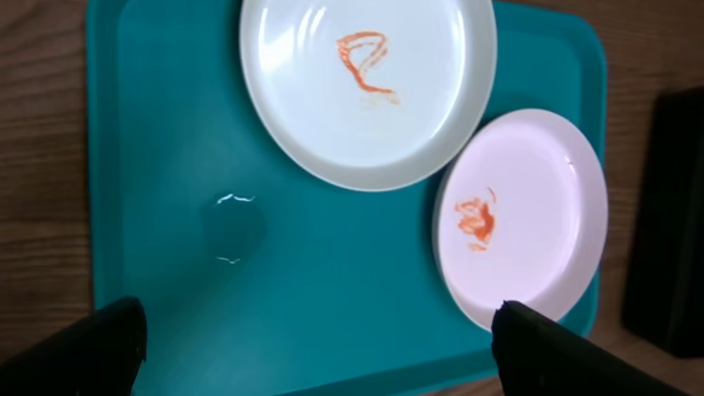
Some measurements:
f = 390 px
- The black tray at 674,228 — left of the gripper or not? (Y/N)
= N
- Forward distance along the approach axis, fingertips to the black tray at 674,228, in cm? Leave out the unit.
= 24.0
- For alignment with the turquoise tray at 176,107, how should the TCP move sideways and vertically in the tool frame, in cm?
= left: 8.7; up: 0.7
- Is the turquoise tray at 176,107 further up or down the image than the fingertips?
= up
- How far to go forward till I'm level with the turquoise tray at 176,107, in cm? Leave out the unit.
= 16.3
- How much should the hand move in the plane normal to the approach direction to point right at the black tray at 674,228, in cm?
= right: 33.7; down: 13.0
